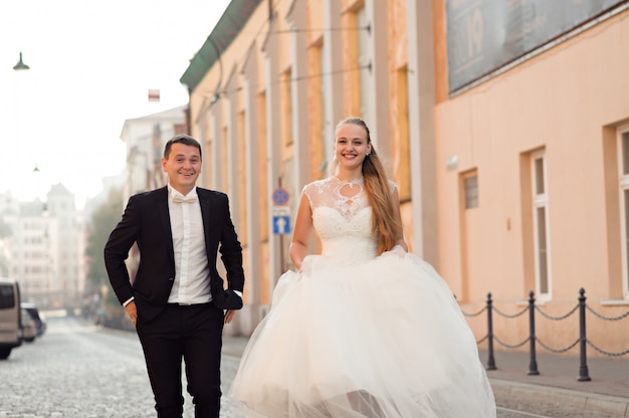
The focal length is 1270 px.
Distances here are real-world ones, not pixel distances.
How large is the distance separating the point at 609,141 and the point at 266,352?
495 inches

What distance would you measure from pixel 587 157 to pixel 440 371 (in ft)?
42.4

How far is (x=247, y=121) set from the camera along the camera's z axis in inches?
1816

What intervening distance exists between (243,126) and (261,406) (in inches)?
1726

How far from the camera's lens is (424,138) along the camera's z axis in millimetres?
25625

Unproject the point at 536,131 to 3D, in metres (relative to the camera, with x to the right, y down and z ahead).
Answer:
(3.64, -1.28, 20.80)

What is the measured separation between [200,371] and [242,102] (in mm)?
42700

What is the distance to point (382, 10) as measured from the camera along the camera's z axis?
94.1ft

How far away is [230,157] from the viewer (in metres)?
50.4

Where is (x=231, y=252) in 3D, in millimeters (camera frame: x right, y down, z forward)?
(-450, 237, 6883)

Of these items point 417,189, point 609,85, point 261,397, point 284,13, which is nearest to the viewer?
point 261,397

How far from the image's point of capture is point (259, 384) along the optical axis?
6.50 m

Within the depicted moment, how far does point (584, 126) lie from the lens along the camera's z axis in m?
18.8

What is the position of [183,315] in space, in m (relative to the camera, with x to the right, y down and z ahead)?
(-0.68, 0.55, 6.54)

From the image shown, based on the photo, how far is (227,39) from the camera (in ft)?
167

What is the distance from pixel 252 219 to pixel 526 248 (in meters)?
24.6

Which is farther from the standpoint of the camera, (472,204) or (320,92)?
(320,92)

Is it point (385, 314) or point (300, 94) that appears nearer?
point (385, 314)

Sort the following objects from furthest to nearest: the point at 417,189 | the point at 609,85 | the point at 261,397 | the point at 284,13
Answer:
the point at 284,13, the point at 417,189, the point at 609,85, the point at 261,397

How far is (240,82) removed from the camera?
48.2 metres

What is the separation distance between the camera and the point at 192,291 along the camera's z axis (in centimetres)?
654

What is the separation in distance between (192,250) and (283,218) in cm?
2189

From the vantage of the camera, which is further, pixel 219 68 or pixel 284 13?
pixel 219 68
